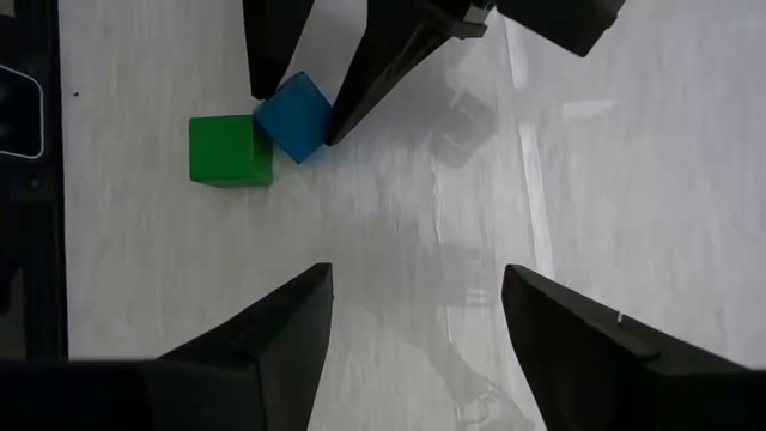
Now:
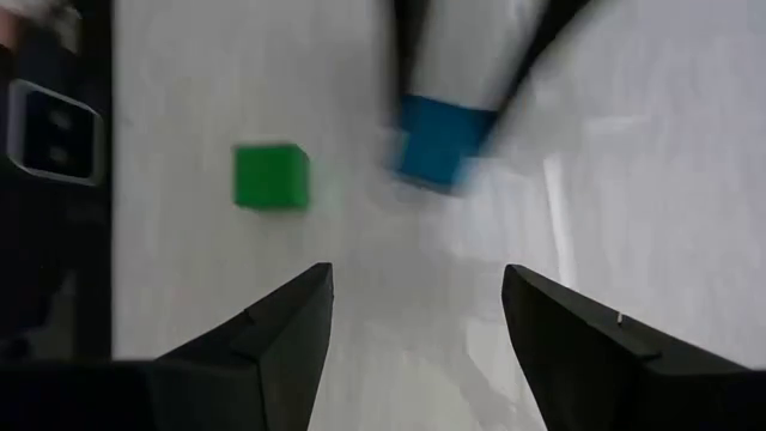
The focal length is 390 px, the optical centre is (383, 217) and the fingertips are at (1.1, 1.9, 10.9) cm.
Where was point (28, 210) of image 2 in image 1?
out of view
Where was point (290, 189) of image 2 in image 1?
[250, 165]
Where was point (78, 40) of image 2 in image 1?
[16, 1]
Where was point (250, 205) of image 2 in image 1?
[209, 182]
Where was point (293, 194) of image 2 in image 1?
[255, 170]
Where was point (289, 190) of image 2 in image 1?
[249, 166]
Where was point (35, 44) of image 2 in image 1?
out of view
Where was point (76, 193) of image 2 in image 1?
[20, 171]
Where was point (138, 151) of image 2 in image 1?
[89, 126]
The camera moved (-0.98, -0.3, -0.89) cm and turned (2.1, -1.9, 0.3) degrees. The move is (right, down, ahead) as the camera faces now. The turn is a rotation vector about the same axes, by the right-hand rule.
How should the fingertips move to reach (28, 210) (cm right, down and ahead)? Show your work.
Match in image 1: out of view, so can't triangulate
Estimated depth: about 20.8 cm
Right of the camera: about -19.2 cm
Down from the camera: about -0.4 cm
From the fingertips = (right, down, depth) - fingertips = (-19.2, -0.4, 20.8) - (1.1, 1.9, 10.9) = (-20.3, -2.3, 9.9) cm
Would the fingertips close on that exact spot? no
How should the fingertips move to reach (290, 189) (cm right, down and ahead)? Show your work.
Match in image 1: (250, 165)
Lens distortion: small
Without the rotation = (250, 165) rotated by (-2.1, 1.9, -0.3) degrees = (265, 181)
Parallax in x = 265 - 290 = -25 px
Pixels from centre = 265 - 383 = -118 px
Depth = (focal length * move right - pixels from centre * move ahead) / parallax = (390 * (-0.98) - (-118) * (-0.89)) / (-25) = (-382.2 - 105.02) / (-25) = -487.22 / (-25) = 19.5 cm
Right of the camera = (x - centre x) * depth / focal length = (290 - 383) * 19.5 / 390 = -4.7 cm
Down from the camera = (y - centre y) * depth / focal length = (189 - 217) * 19.5 / 390 = -1.4 cm
From the fingertips = (right, down, depth) - fingertips = (-4.7, -1.4, 19.5) - (1.1, 1.9, 10.9) = (-5.8, -3.3, 8.6) cm
Would the fingertips close on that exact spot? no
